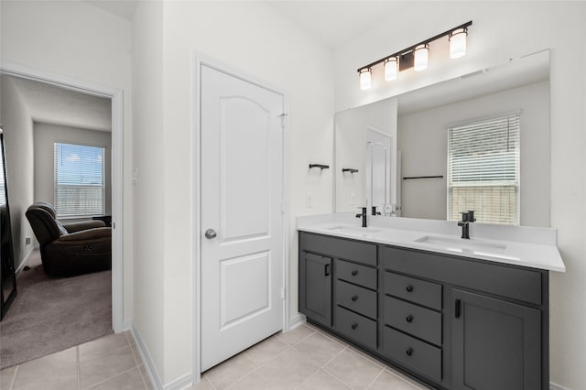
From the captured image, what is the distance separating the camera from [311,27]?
7.70 feet

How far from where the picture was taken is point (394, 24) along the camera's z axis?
2.19 metres

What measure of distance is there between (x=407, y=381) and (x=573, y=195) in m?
1.47

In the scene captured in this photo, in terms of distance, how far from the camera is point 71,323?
232 centimetres

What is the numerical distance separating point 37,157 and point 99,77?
183 inches

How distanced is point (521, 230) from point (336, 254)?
1.20 m

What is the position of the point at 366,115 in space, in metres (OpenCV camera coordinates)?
(0.70, -0.76, 2.42)

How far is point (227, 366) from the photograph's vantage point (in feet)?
5.79

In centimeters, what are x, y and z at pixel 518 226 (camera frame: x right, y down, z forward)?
(144, 20, 162)

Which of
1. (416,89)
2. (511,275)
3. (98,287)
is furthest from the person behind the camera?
(98,287)

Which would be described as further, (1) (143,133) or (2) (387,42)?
(2) (387,42)

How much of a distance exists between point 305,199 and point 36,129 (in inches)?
239

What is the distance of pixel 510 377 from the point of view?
48.3 inches

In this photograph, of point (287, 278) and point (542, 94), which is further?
point (287, 278)

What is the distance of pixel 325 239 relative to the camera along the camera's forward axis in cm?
210

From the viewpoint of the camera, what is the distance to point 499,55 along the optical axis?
168 centimetres

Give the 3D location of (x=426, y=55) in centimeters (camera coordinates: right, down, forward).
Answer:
(103, -108, 196)

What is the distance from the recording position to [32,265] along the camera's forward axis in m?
4.09

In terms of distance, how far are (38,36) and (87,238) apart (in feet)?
8.83

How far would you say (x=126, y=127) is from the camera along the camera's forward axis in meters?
2.24

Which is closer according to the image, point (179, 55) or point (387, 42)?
point (179, 55)

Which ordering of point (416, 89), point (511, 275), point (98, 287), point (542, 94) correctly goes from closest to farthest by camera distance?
point (511, 275), point (542, 94), point (416, 89), point (98, 287)

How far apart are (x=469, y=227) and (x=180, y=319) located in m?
2.04
